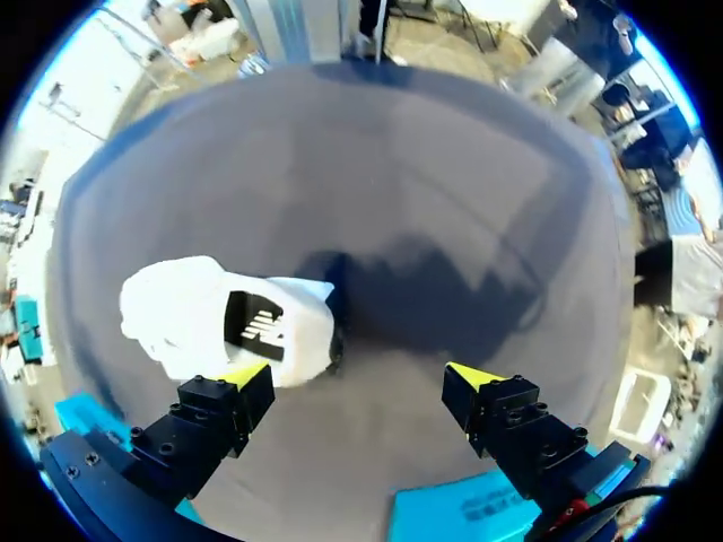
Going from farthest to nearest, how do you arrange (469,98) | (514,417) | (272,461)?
(469,98), (272,461), (514,417)

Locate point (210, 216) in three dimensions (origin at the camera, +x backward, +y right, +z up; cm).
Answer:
(-24.7, -18.3, 7.4)

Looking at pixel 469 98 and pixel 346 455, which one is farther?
pixel 469 98

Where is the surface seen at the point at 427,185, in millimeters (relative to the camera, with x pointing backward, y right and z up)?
(-254, 79, 105)

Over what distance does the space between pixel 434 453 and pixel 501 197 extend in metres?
0.348

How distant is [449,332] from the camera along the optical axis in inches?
9.82

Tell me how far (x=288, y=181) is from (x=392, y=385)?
259mm

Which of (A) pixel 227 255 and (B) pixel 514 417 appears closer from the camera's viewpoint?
(B) pixel 514 417

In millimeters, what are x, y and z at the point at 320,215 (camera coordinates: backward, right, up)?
(-250, -42, 66)

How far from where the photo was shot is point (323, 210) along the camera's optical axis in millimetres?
250

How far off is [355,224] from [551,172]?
33.4 centimetres

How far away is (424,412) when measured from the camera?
24.5 cm

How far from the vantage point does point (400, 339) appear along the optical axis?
24.8 cm

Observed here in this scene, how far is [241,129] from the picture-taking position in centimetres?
25.0

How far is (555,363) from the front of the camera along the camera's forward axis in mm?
251

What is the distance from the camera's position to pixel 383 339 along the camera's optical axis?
0.813ft

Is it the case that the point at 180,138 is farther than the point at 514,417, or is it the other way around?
the point at 180,138

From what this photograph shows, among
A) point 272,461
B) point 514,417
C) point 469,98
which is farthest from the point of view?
point 469,98

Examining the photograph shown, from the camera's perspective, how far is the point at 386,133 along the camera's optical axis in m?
0.255

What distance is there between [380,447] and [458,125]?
433 mm

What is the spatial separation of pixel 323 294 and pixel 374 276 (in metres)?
0.057

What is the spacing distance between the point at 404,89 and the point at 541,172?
0.787 ft

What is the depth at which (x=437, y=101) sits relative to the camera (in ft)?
0.851
